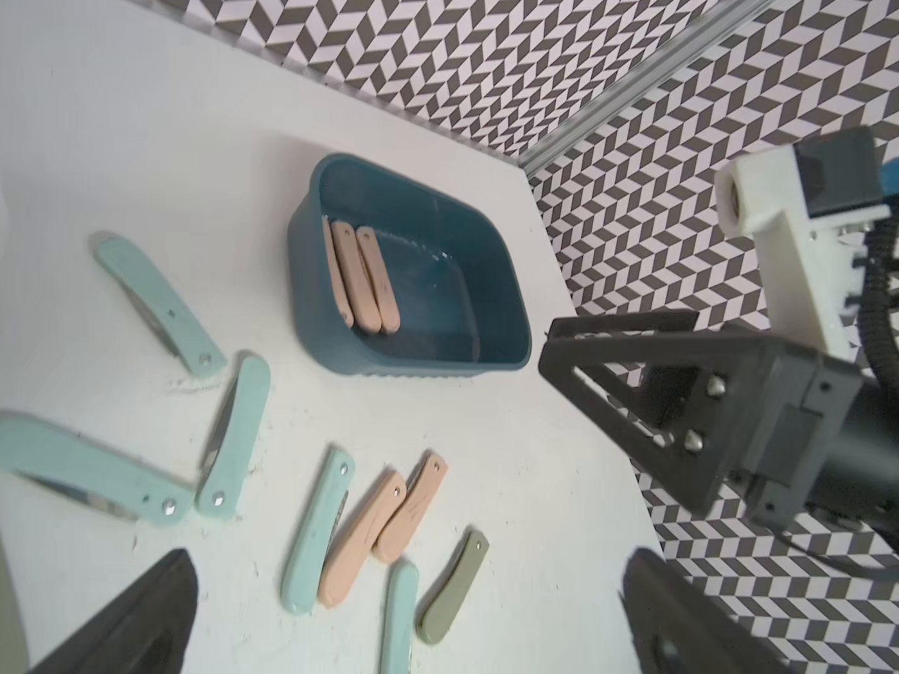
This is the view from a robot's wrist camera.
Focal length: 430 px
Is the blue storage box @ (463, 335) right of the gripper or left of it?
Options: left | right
right

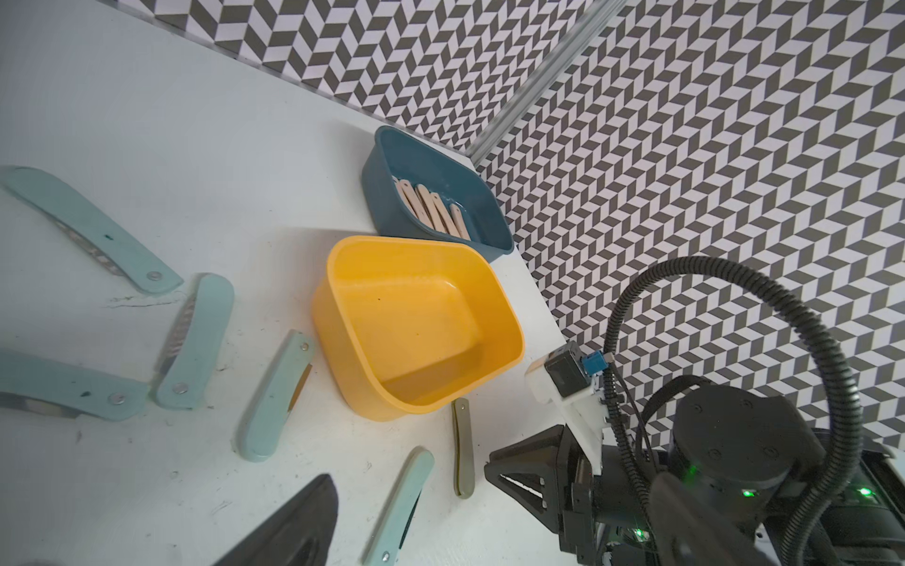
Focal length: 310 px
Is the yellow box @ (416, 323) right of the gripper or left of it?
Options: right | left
left

